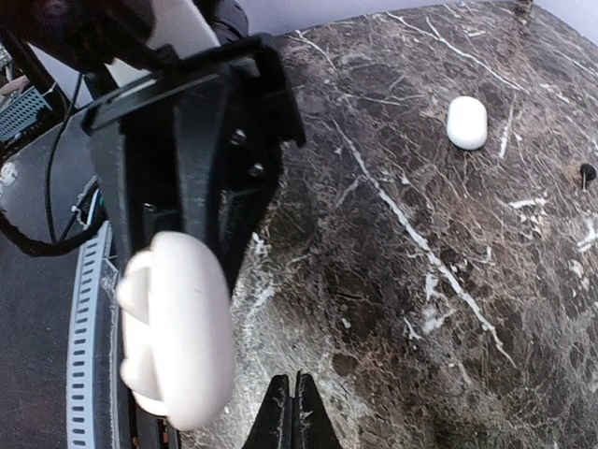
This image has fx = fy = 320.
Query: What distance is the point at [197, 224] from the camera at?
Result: 9.9 centimeters
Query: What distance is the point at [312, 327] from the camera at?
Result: 21.7 centimeters
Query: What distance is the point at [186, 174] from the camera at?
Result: 10.1 centimeters
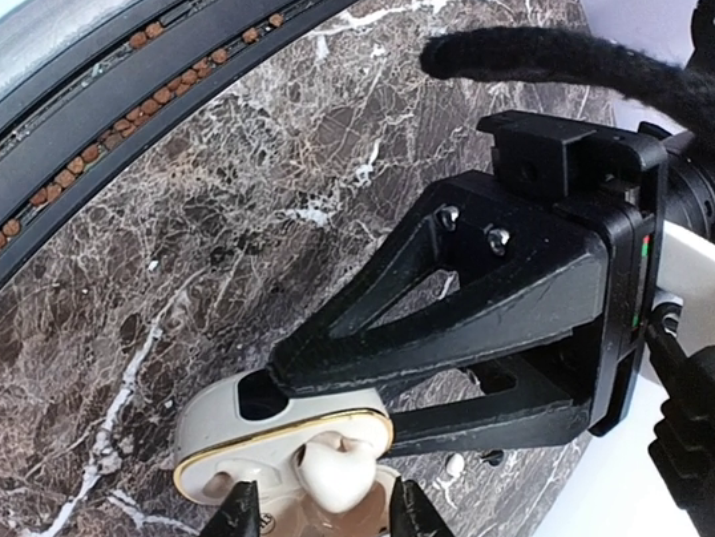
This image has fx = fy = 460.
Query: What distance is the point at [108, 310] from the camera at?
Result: 18.2 centimeters
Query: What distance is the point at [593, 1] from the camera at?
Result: 41.4 centimeters
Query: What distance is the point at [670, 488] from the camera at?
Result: 8.0 centimeters
